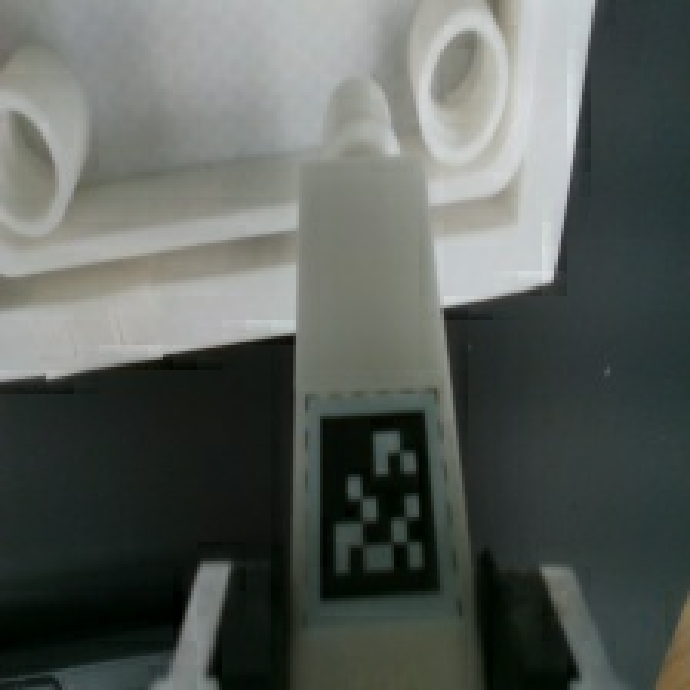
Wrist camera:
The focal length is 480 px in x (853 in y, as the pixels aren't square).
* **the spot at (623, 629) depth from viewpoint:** 14.7 inches
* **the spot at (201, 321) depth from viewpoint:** 8.1 inches
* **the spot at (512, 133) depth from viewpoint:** 7.4 inches
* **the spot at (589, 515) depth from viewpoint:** 12.6 inches
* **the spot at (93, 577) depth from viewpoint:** 11.9 inches
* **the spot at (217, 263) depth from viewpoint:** 7.9 inches
